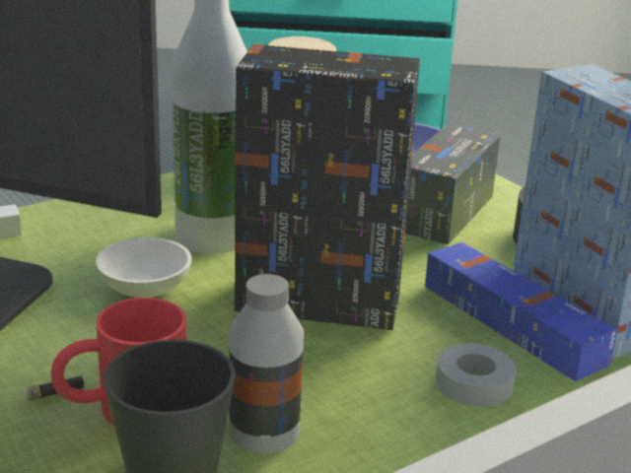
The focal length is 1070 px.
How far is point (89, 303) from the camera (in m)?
0.973
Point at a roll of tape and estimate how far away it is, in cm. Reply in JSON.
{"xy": [475, 385], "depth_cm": 84.7}
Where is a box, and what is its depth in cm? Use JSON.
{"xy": [324, 178], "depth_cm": 89.4}
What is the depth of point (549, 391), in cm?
87.7
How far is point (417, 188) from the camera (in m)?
1.092
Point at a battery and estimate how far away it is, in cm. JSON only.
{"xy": [49, 390], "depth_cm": 83.9}
